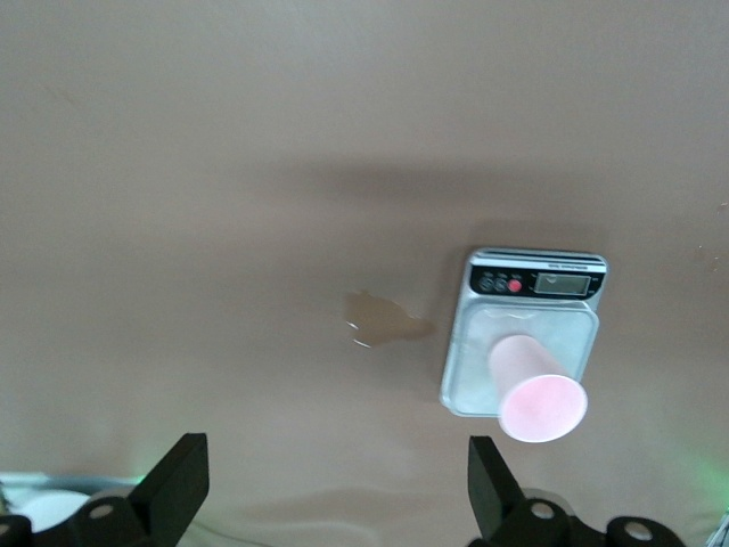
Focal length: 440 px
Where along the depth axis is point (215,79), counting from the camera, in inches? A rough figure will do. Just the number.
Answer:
15
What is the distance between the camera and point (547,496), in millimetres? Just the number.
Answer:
617
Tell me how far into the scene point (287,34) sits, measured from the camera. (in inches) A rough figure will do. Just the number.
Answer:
14
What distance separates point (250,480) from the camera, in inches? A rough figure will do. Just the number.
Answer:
23
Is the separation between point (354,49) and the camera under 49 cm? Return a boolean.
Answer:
True
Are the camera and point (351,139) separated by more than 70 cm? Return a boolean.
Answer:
False
